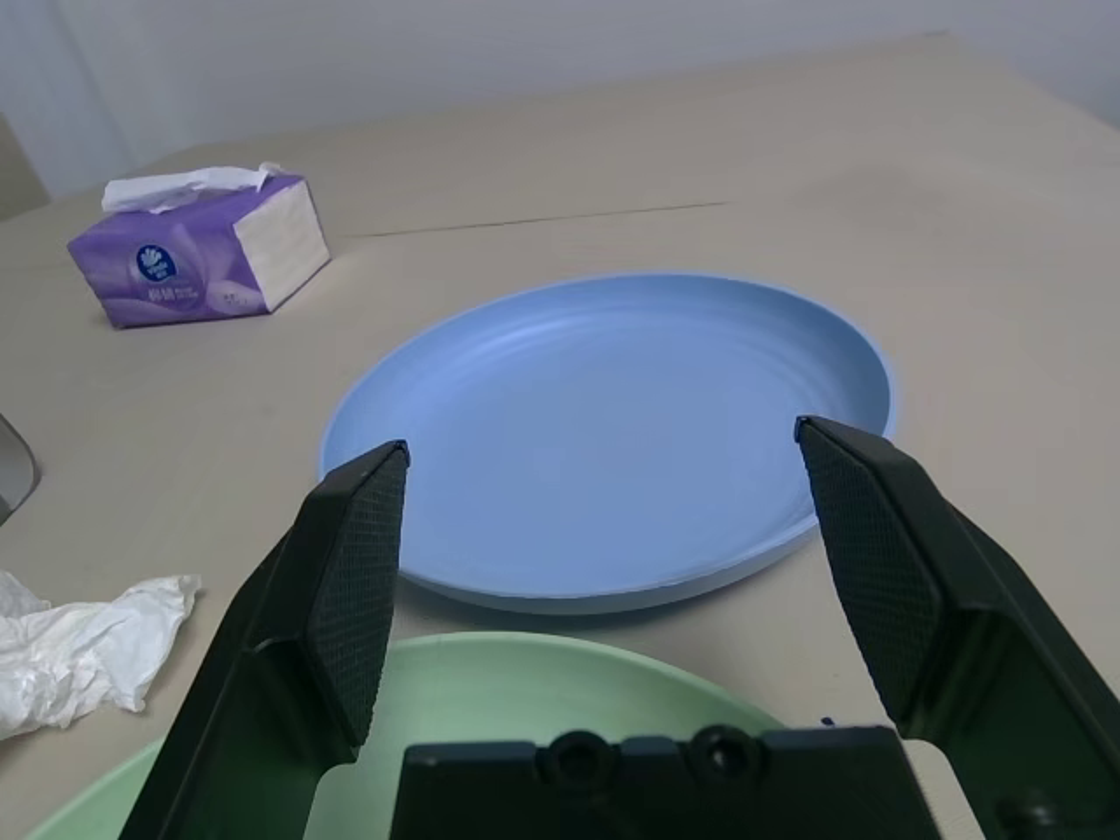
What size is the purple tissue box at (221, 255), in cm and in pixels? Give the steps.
Real size ≈ 14.5 cm
Edge pixels: (92, 286), (320, 233)
Size in pixels = √((320 - 92)² + (286 - 233)²) = 234 px
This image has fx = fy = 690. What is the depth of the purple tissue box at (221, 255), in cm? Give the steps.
Depth = focal length × real size / size in pixels = 690 × 14.5 / 234 = 42.8 cm
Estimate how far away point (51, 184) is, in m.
1.134
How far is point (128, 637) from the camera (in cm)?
19.8
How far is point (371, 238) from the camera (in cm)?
53.6
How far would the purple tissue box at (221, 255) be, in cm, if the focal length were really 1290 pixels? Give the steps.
Depth = focal length × real size / size in pixels = 1290 × 14.5 / 234 = 79.9 cm
